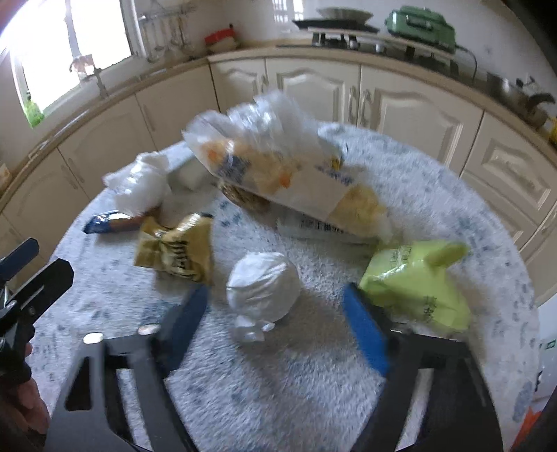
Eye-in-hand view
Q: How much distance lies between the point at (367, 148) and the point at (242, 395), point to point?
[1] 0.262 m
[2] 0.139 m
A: 1
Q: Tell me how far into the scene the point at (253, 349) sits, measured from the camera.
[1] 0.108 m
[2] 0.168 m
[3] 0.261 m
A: 1
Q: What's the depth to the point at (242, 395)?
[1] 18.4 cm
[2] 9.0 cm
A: 2
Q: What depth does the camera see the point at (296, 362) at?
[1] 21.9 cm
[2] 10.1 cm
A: 2
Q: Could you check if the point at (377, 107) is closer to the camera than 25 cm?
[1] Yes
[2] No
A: 2
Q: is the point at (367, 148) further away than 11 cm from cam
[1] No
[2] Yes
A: 2
